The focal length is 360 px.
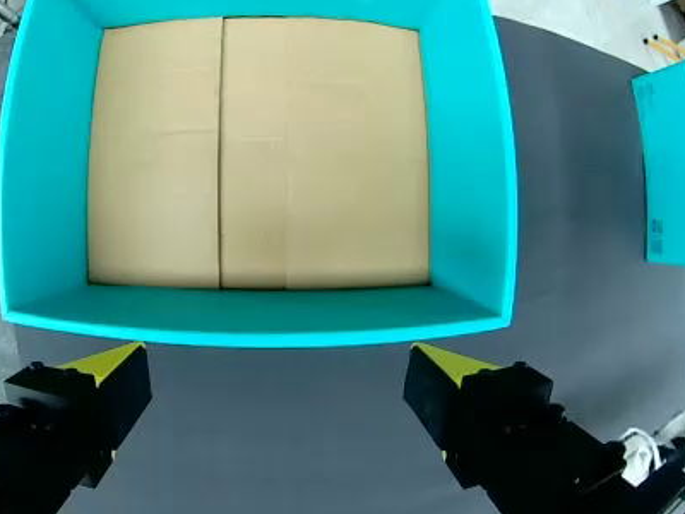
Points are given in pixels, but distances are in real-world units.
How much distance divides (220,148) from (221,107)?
0.137 ft

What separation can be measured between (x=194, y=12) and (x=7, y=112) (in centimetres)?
21.5

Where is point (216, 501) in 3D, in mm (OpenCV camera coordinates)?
(-141, 319, 367)

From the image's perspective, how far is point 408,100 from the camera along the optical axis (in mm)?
346

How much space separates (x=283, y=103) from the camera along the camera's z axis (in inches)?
12.77

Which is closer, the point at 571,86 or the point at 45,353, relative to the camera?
the point at 45,353

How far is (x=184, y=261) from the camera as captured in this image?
323mm

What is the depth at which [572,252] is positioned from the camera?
0.41 meters

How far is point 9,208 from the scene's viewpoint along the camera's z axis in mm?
178

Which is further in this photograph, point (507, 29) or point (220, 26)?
point (507, 29)

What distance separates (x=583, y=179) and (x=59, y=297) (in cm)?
60.8

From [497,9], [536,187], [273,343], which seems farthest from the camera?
[497,9]

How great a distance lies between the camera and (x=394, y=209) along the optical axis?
1.167 feet

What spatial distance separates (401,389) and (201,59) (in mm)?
410

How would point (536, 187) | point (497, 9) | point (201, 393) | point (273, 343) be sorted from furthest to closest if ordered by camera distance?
point (497, 9)
point (536, 187)
point (201, 393)
point (273, 343)

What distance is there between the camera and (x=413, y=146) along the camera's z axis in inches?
13.88

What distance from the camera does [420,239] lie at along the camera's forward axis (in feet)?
1.20

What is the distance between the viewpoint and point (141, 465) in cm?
34.5

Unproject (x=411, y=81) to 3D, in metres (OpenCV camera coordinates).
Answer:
(0.079, -0.180, 0.345)

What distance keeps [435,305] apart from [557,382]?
31.7cm

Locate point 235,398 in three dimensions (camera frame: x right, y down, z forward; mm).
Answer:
(-107, 153, 354)

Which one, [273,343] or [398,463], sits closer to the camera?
[273,343]

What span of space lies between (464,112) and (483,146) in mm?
41
